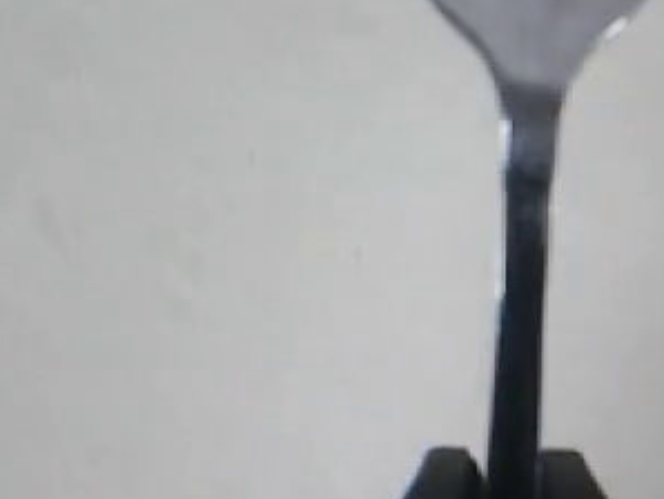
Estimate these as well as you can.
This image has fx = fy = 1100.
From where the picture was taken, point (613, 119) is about 14.0 inches away.
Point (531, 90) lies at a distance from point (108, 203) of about 12.0 inches.
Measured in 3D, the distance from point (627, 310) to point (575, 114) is 2.7 inches.
